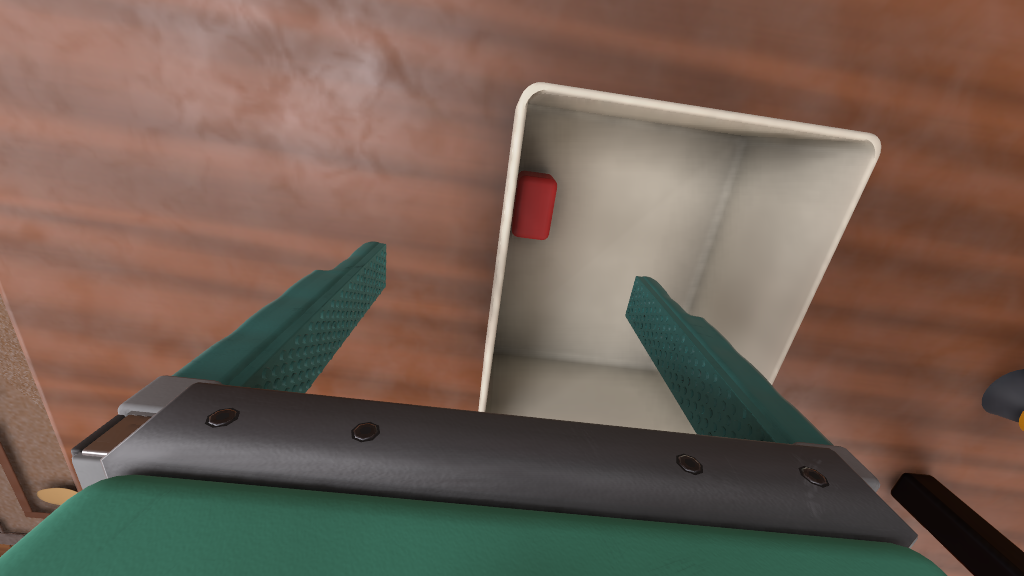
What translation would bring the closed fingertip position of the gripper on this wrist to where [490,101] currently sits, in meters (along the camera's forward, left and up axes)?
(0.084, 0.015, 0.134)

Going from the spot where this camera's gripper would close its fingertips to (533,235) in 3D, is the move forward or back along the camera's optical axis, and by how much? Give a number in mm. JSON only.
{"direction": "forward", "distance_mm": 81}

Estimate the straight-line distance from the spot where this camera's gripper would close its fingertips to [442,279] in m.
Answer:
0.15

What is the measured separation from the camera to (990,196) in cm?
32.2

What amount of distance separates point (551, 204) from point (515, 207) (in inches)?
1.01

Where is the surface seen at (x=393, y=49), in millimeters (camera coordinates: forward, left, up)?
(279, 84, 168)

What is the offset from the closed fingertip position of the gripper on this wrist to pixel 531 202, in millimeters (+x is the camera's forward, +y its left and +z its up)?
(71, -15, 57)

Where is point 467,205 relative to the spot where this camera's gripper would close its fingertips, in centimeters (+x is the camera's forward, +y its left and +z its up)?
(11.3, 3.5, 6.3)

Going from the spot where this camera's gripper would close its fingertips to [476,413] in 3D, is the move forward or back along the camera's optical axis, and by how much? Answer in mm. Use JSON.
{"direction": "back", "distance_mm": 131}

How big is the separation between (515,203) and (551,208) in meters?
0.03

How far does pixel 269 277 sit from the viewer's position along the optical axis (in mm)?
344

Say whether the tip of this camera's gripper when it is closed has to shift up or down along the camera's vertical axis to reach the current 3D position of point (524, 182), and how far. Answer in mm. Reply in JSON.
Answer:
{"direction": "up", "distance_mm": 69}

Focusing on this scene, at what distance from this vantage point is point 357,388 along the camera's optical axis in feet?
1.28

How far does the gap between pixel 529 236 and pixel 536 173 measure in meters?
0.05

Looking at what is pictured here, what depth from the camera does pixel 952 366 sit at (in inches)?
15.18

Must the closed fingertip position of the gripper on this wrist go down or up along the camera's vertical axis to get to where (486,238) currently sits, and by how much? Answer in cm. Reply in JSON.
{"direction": "up", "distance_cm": 3.8}

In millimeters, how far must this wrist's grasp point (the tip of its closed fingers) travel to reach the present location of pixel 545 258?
132

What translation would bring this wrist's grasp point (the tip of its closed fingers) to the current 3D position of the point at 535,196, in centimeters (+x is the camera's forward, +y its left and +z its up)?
(7.0, -1.7, 6.1)

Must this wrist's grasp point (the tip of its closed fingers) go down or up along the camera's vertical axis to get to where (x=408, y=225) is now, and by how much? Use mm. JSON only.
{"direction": "up", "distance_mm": 48}

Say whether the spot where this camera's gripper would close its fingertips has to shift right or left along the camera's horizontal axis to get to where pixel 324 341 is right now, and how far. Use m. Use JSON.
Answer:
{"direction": "left", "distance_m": 0.064}
